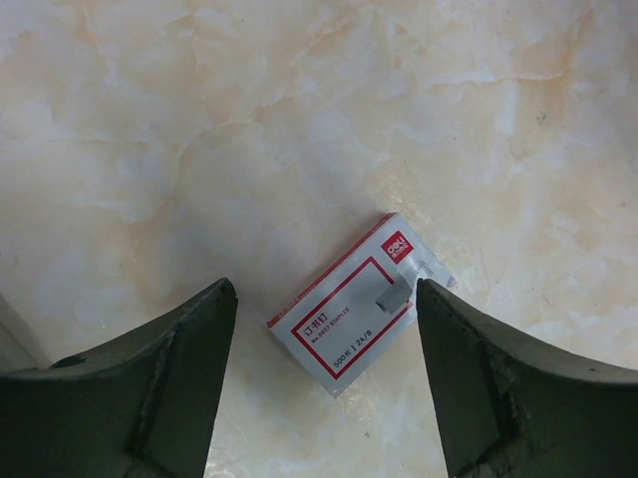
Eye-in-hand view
[request] Looking from the camera, how much further away is pixel (392, 251) than pixel (598, 409), in cm? No need to be exact.
[reply] ~10cm
